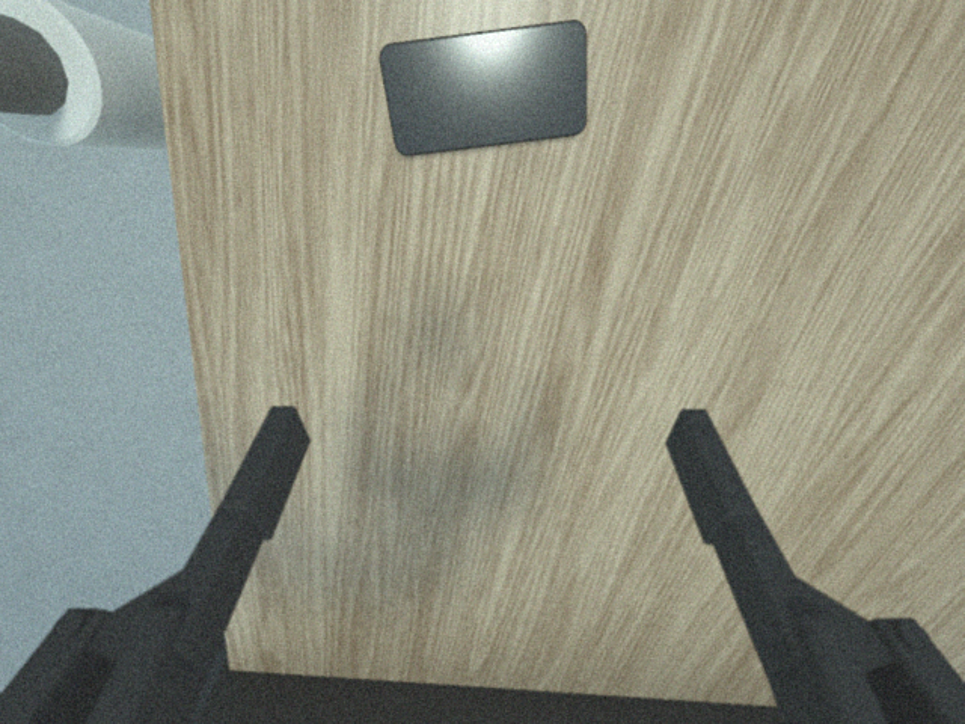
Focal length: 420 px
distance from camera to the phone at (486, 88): 0.292 m
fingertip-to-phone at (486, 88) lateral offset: 0.002 m to the left
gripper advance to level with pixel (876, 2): 0.302 m
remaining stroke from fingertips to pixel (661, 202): 0.260 m
